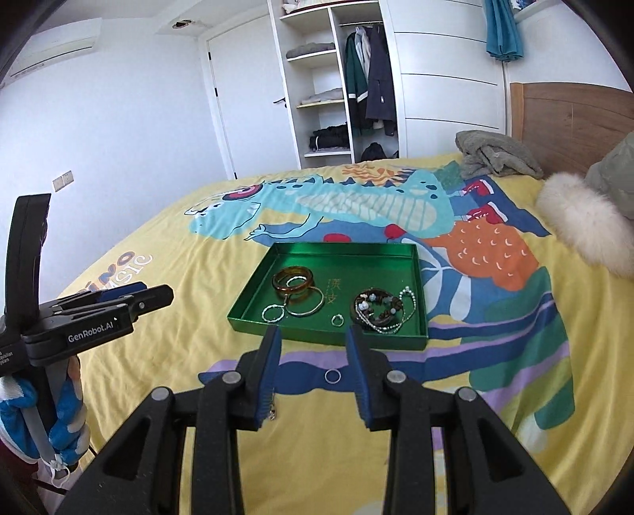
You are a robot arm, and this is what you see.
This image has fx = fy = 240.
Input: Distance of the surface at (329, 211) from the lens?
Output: 68.1 cm
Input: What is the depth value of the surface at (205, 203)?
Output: 99.8 cm
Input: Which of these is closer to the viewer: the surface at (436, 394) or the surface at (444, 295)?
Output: the surface at (436, 394)
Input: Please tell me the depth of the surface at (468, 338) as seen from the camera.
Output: 28.1 cm
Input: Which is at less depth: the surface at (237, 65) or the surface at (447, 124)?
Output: the surface at (447, 124)
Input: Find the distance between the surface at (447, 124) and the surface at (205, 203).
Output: 143.4 cm
